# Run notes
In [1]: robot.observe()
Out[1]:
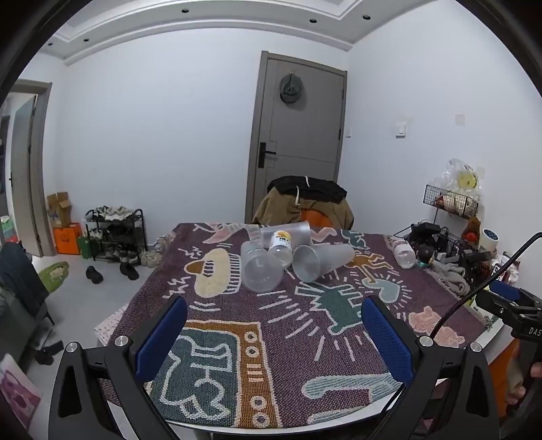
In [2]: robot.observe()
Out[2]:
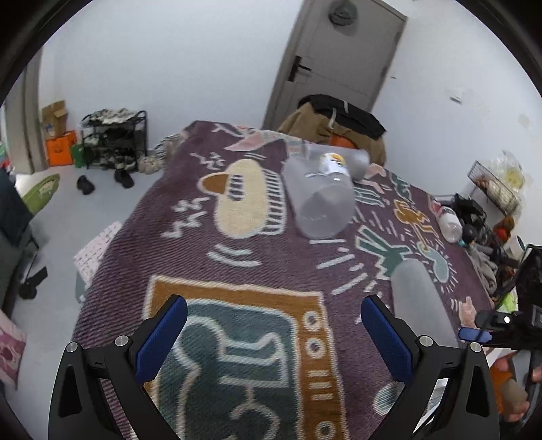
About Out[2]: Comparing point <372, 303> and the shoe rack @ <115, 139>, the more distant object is the shoe rack @ <115, 139>.
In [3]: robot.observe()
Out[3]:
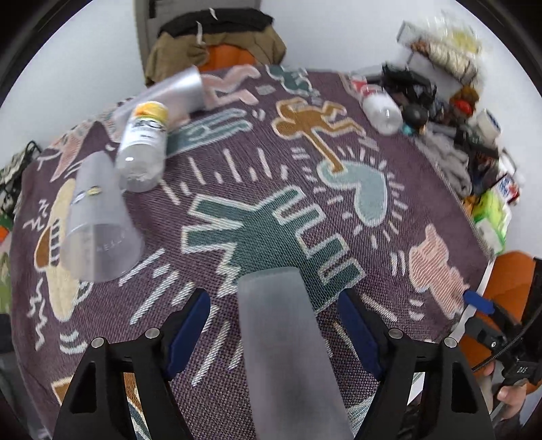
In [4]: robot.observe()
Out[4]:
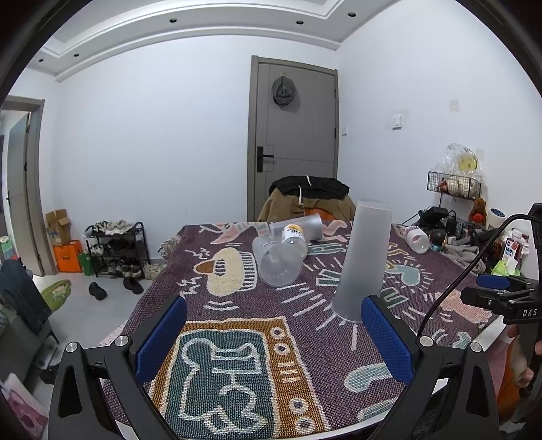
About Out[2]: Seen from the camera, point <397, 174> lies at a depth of 1253 mm.
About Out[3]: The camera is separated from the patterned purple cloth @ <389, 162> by 304 mm.
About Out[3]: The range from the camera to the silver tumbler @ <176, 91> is 233 mm.
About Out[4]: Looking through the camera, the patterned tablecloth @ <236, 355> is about 234 mm away.
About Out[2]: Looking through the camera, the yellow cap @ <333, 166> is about 367 mm away.
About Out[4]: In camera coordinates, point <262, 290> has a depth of 386 mm.
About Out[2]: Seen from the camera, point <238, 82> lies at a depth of 1297 mm.
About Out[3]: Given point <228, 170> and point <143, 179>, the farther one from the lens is point <228, 170>.
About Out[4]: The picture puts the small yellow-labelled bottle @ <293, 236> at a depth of 500 mm.
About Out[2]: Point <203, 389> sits 129 mm from the camera.
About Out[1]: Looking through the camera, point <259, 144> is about 1768 mm away.
